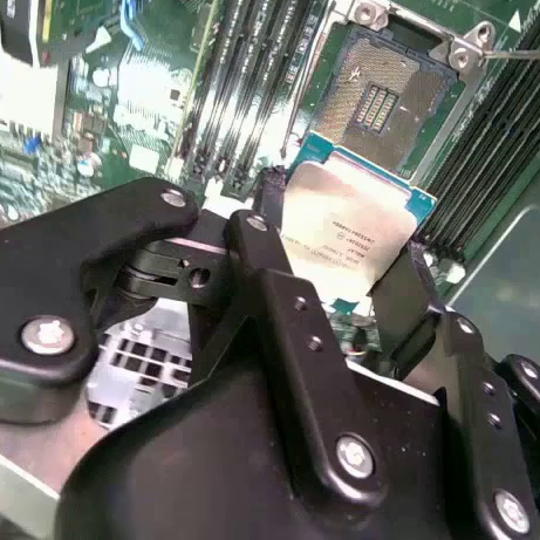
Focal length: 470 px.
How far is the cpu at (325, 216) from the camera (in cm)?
15.3
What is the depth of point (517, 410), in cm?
11.0
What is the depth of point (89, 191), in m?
0.250
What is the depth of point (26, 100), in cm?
22.2
